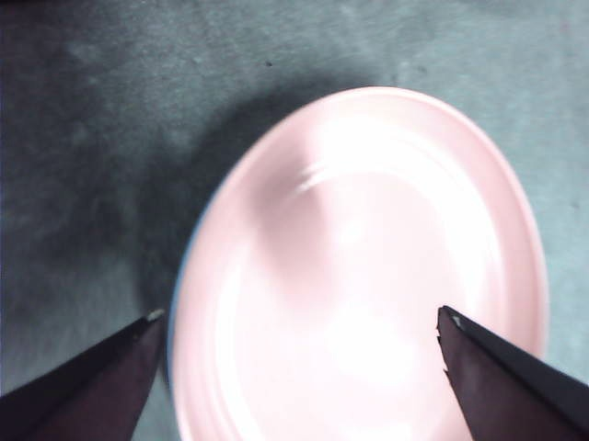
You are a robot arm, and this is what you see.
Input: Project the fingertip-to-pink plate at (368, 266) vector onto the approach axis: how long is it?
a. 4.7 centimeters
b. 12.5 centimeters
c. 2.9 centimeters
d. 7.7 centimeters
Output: d.
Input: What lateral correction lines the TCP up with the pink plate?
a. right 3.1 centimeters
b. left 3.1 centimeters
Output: a.
